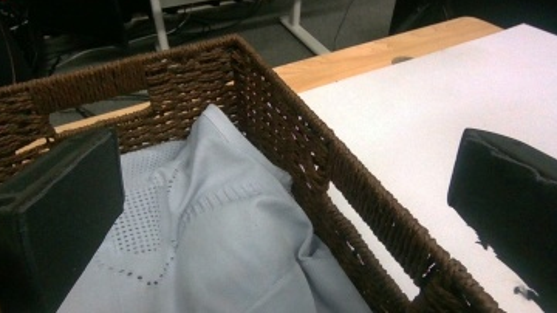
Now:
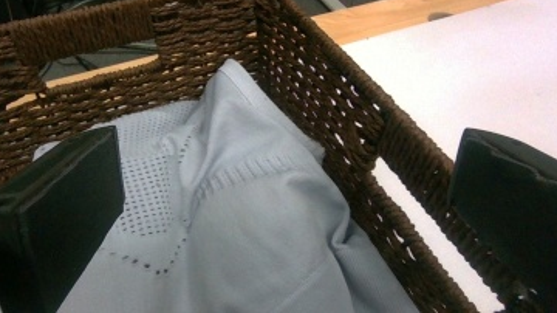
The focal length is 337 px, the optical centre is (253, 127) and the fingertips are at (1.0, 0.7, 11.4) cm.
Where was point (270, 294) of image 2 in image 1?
[243, 298]
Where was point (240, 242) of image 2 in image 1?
[218, 255]
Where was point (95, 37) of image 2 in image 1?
[98, 90]
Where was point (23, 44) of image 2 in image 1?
[39, 97]
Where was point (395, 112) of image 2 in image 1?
[334, 142]
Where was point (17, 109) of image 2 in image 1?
[30, 151]
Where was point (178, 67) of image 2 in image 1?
[168, 112]
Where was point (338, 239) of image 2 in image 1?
[303, 252]
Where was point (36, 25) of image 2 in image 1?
[50, 82]
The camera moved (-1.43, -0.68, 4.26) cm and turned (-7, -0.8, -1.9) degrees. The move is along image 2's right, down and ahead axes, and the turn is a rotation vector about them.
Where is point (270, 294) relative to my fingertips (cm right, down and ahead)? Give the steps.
Match in image 1: (243, 298)
Lens distortion: small
With the camera's turn undone = (243, 298) rotated by (7, 0.8, 1.9) degrees = (243, 249)
Disparity in y = 249 − 294 = -45 px
Pixels from centre = 249 − 127 = 122 px
Depth = (focal length × move down − pixels from centre × move ahead) / disparity = (337 × (-0.68) − 122 × 4.26) / (-45) = (-229.16 − 519.72) / (-45) = -748.88 / (-45) = 16.6 cm
Right of the camera = (x − centre x) × depth / focal length = (270 − 253) × 16.6 / 337 = 0.8 cm
Down from the camera = (y − centre y) × depth / focal length = (294 − 127) × 16.6 / 337 = 8.2 cm
From the fingertips = (right, down, depth) − fingertips = (0.8, 8.2, 16.6) − (1.0, 0.7, 11.4) = (-0.2, 7.5, 5.2) cm
Is that point where the fingertips would close? no
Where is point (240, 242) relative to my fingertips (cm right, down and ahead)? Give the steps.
Match in image 1: (218, 255)
Lens distortion: small
With the camera's turn undone = (218, 255) rotated by (7, 0.8, 1.9) degrees = (221, 209)
Disparity in y = 209 − 242 = -33 px
Pixels from centre = 209 − 127 = 82 px
Depth = (focal length × move down − pixels from centre × move ahead) / disparity = (337 × (-0.68) − 82 × 4.26) / (-33) = (-229.16 − 349.32) / (-33) = -578.48 / (-33) = 17.5 cm
Right of the camera = (x − centre x) × depth / focal length = (240 − 253) × 17.5 / 337 = -0.7 cm
Down from the camera = (y − centre y) × depth / focal length = (242 − 127) × 17.5 / 337 = 6.0 cm
From the fingertips = (right, down, depth) − fingertips = (-0.7, 6.0, 17.5) − (1.0, 0.7, 11.4) = (-1.7, 5.3, 6.1) cm
Is that point where the fingertips would close? no
